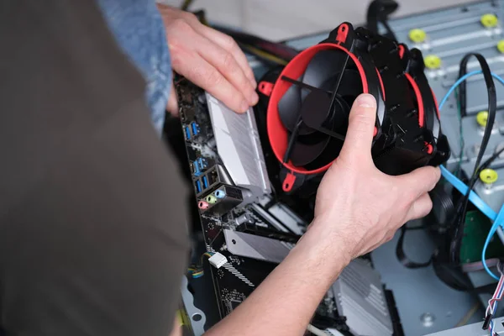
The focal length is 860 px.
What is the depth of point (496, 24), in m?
0.857
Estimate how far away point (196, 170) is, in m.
0.723
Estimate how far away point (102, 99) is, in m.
0.453
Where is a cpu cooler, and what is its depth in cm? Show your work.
Position in the image: (333, 97)
Edges: (259, 112), (434, 102)
Size in the image = sqrt((434 - 259)^2 + (112 - 102)^2) = 175 px
Physical size: about 14.5 cm
Distance from the camera = focal length * physical size / size in the image = 860 * 14.5 / 175 = 71.3 cm
